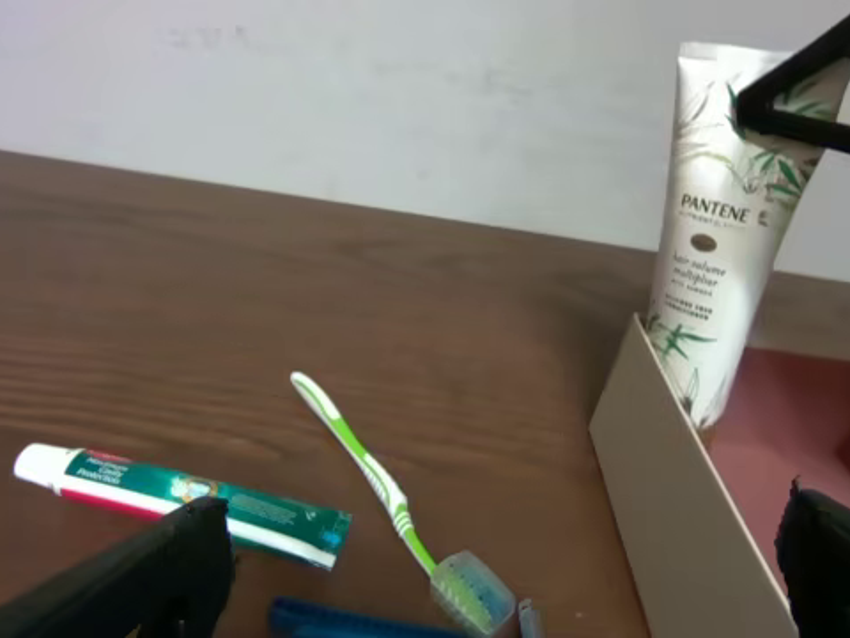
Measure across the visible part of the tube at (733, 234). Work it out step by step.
Actual size ≈ 20.0 cm
Opposite edges: (707, 440), (757, 50)
Size in pixels = √((757 - 707)² + (440 - 50)²) = 393 px
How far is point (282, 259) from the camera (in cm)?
47.4
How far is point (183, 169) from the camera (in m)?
0.558
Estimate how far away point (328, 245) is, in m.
0.512
